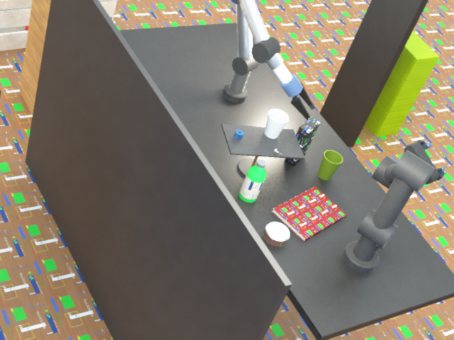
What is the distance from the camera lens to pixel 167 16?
4.829 meters

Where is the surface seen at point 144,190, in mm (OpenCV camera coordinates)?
(-270, 66, 2627)

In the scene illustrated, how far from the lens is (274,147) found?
2.800 metres

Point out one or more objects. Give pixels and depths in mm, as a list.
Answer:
- box [304, 137]: 2888 mm
- cup [329, 164]: 2914 mm

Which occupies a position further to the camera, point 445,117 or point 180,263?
point 445,117

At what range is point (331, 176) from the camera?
9.749ft

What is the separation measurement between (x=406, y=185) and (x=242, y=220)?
58.8 cm

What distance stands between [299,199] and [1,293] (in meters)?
1.191

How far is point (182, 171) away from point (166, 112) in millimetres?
187

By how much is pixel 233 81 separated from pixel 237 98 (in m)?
0.072

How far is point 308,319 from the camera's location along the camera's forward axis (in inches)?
96.99

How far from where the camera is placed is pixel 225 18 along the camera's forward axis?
501.0cm

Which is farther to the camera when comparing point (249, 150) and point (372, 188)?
point (372, 188)

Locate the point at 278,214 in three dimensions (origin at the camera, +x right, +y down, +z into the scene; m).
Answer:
(0.176, 0.154, 2.752)

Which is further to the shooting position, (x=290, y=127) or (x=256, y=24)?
(x=290, y=127)

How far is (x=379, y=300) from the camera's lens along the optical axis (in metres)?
2.599

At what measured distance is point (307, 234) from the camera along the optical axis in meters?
2.712

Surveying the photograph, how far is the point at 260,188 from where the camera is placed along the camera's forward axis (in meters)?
2.740
